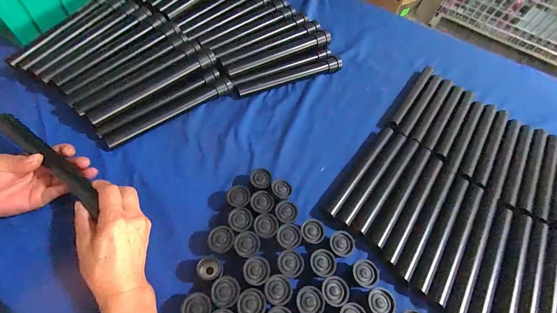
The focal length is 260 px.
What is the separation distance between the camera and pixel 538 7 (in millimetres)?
1516

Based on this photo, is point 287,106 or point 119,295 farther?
point 287,106

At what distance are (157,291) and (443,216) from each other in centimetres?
43.7

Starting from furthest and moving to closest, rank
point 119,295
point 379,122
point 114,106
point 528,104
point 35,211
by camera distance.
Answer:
point 528,104, point 379,122, point 114,106, point 35,211, point 119,295

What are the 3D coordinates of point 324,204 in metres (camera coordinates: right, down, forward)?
(0.073, 0.077, 0.425)

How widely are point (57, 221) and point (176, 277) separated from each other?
0.195m

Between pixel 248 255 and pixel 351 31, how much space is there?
2.099ft

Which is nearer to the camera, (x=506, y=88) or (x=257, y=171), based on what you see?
(x=257, y=171)

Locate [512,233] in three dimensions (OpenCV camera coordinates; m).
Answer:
(0.362, 0.120, 0.420)

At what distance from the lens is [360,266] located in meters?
0.364

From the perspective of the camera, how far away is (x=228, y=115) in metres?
0.506

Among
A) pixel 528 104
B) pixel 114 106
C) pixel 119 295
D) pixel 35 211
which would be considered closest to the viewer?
pixel 119 295

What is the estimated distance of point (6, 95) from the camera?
1.506ft

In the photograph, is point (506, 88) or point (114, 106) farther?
point (506, 88)

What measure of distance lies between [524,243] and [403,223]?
0.603 ft

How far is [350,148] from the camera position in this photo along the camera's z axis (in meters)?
0.504

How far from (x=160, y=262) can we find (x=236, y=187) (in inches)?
5.82

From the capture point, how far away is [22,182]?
1.169ft

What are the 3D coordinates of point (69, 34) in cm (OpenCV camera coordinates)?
(-41.0, -24.1, 50.2)

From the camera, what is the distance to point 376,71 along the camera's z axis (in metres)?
0.635

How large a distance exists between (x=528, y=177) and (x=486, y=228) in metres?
0.156

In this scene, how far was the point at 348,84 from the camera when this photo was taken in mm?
599

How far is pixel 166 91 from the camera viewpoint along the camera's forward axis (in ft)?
1.573
